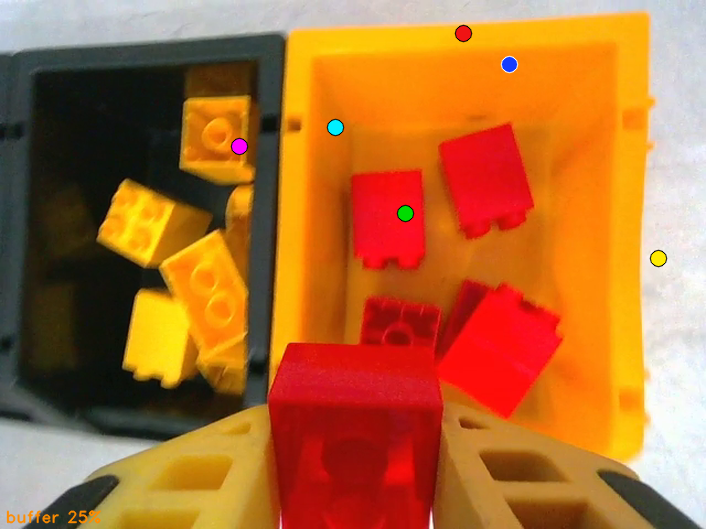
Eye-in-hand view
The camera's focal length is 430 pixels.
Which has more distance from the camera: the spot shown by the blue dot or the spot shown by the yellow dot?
the spot shown by the yellow dot
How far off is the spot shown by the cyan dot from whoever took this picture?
7.5 inches
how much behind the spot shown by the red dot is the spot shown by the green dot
1.8 inches
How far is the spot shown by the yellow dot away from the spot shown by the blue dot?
4.8 inches
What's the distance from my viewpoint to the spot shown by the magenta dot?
8.0 inches
